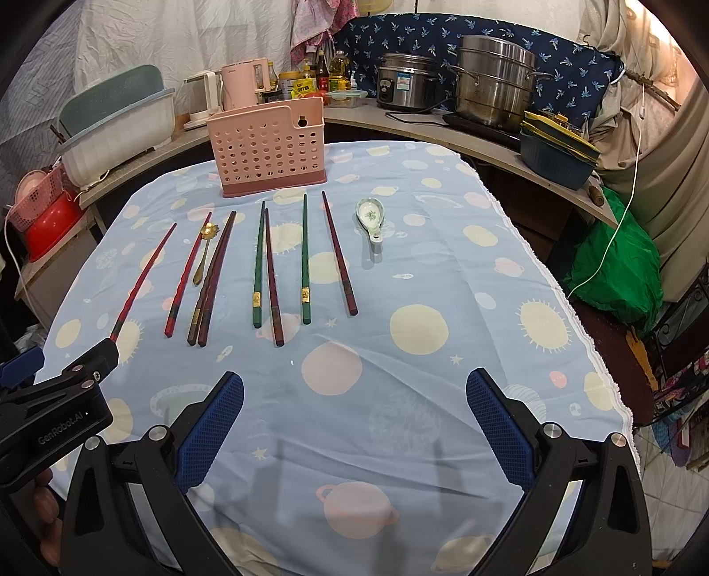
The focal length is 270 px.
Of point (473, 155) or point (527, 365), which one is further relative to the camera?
point (473, 155)

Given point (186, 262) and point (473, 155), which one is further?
point (473, 155)

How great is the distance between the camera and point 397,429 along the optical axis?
0.176 m

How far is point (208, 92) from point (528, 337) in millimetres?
1119

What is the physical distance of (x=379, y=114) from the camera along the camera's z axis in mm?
850

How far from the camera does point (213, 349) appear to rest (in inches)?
8.80

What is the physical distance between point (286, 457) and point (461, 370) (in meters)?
0.149

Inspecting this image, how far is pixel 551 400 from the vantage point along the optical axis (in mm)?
176

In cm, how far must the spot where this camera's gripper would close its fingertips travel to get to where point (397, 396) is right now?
8.0

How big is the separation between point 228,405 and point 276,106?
1.506 ft

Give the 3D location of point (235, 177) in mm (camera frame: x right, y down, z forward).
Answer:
(-202, -203, 398)

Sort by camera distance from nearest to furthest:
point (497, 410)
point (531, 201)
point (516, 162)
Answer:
1. point (497, 410)
2. point (516, 162)
3. point (531, 201)

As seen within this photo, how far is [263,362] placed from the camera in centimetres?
21.7

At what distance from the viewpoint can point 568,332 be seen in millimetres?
225

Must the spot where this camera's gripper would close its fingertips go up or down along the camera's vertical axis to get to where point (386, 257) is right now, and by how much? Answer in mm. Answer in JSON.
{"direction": "up", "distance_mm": 81}

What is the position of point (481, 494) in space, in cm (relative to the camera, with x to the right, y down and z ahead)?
(8.5, 13.3, 13.7)

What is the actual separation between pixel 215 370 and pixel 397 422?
156mm

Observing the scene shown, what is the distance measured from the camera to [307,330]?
24.1 centimetres

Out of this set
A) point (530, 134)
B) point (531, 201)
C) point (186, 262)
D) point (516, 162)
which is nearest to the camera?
point (186, 262)

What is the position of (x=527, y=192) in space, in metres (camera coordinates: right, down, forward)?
(0.498, -0.309, 0.647)

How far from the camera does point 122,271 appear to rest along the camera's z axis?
0.299 meters

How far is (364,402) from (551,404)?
15.8cm

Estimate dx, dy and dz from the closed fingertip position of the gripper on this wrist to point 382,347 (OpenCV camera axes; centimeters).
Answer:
(2.0, 0.5, 9.6)

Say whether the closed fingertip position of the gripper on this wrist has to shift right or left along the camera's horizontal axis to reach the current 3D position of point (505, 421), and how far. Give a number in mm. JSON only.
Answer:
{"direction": "right", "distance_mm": 48}

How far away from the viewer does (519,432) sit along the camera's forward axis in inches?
2.61

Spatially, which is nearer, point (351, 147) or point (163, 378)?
point (163, 378)

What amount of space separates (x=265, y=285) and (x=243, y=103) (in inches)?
38.28
